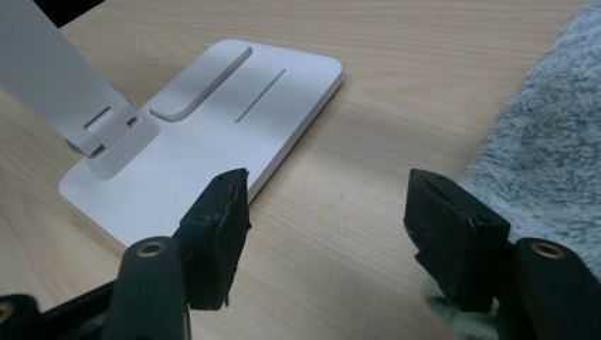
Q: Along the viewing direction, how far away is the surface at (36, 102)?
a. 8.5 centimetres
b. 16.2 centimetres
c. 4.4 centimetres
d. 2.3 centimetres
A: b.
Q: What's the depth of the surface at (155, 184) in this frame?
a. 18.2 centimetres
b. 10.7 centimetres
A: a.
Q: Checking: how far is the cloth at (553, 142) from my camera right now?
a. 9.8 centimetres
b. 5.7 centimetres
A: a.
